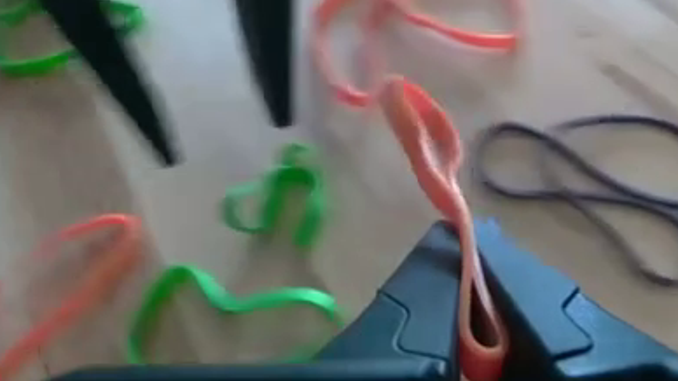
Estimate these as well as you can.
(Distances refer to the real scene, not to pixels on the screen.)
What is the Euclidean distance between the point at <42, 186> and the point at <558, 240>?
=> 19.1 cm.
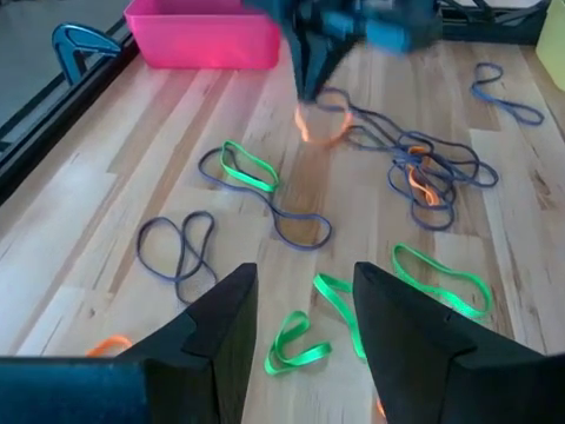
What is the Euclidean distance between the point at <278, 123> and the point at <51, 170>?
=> 22.4 cm.
